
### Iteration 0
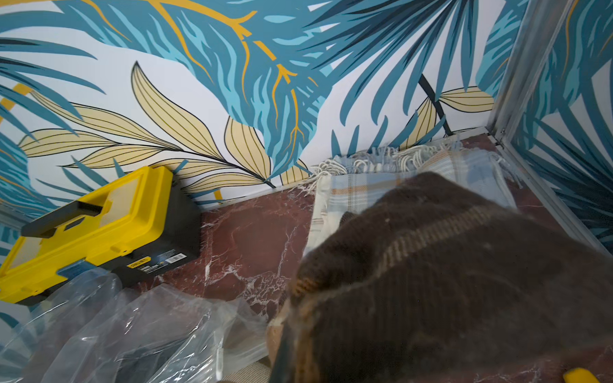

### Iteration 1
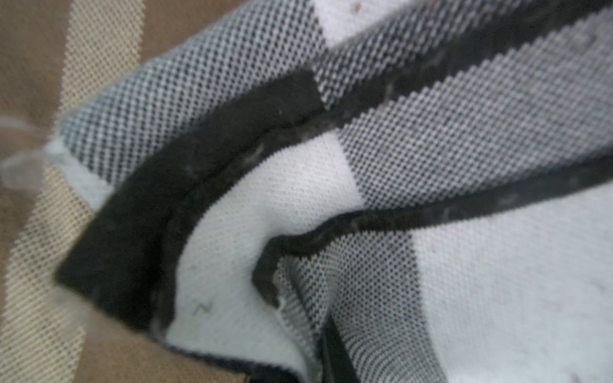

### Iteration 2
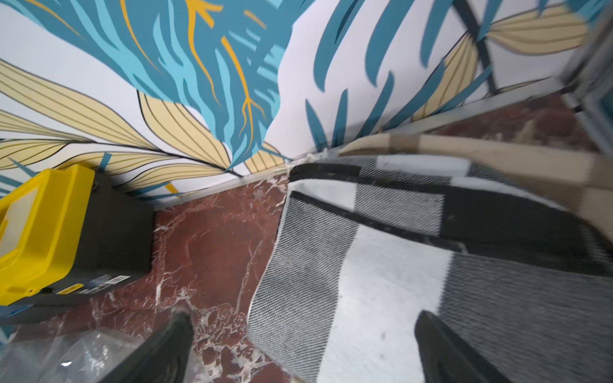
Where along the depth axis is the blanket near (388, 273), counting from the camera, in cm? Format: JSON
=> {"value_cm": 18.7}
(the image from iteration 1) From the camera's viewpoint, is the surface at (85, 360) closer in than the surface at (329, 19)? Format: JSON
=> {"value": false}
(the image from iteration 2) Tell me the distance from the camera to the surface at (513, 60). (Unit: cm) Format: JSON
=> {"value_cm": 29.8}
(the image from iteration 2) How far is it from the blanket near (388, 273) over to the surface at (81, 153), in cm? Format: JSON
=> {"value_cm": 49.2}
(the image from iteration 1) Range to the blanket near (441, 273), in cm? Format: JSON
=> {"value_cm": 7.7}
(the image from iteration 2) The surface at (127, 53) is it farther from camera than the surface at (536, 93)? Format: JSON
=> {"value": false}
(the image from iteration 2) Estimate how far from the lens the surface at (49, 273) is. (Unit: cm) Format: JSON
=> {"value_cm": 30.1}
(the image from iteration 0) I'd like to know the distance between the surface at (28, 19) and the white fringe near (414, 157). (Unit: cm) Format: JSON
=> {"value_cm": 65.5}
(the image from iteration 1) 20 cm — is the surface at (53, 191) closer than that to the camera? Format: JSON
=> {"value": true}
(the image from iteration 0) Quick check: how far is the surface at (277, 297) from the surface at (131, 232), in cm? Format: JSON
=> {"value_cm": 29.1}
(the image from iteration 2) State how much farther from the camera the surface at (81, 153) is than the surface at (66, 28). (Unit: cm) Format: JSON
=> {"value_cm": 15.0}
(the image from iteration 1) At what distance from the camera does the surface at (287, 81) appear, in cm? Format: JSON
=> {"value_cm": 6.5}
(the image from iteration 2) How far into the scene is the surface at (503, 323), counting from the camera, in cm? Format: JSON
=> {"value_cm": 14.6}
